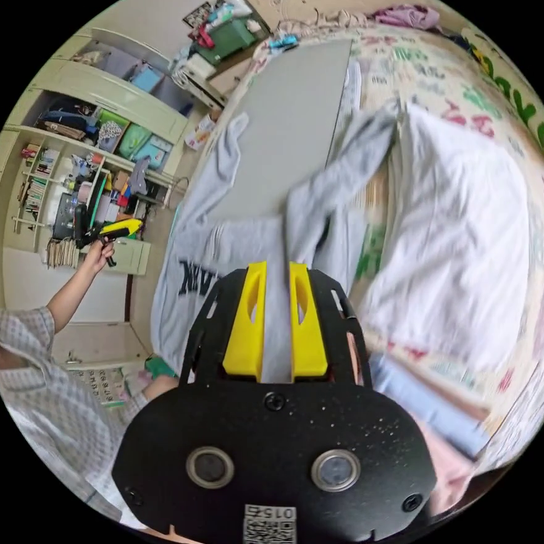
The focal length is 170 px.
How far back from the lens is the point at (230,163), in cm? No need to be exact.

It's roughly 40 centimeters from the lens.

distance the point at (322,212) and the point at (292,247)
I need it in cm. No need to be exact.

About 7 centimeters apart.

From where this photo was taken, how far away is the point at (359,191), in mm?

Maybe 244 millimeters.

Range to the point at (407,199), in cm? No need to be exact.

I'd say 19 centimeters.

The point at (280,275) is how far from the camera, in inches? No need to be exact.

It's 11 inches away.

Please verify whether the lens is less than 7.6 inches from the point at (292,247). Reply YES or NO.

NO

